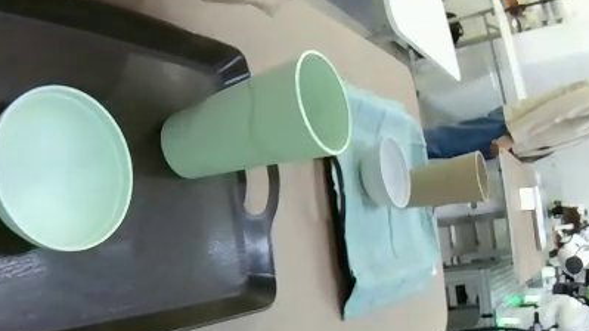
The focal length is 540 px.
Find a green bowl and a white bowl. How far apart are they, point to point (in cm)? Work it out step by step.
Green bowl: at (58, 166), depth ≈ 38.9 cm
White bowl: at (383, 167), depth ≈ 85.6 cm
Gap in the image plane ≈ 37.2 cm
Depth gap = 85.6 - 38.9 = 46.7 cm
Straight-line distance = √(gap in the image plane² + depth gap²) = √(37.2² + 46.7²) = 59.7 cm
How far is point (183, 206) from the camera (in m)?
0.580
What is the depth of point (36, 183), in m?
0.374
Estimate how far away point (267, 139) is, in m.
0.443
